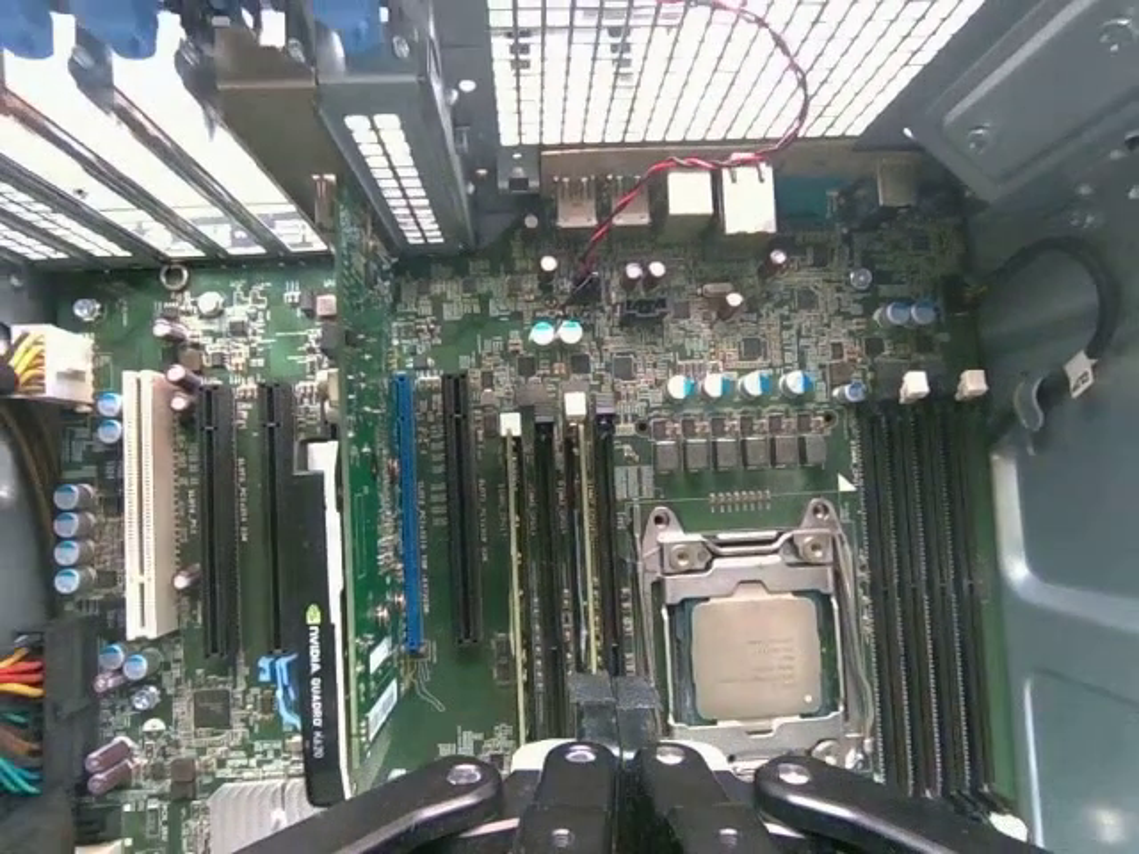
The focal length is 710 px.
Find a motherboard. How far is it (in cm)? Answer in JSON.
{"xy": [381, 497], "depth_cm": 20.1}
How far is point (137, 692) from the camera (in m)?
0.23
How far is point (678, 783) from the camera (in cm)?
10.7
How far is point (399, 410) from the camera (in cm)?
23.3
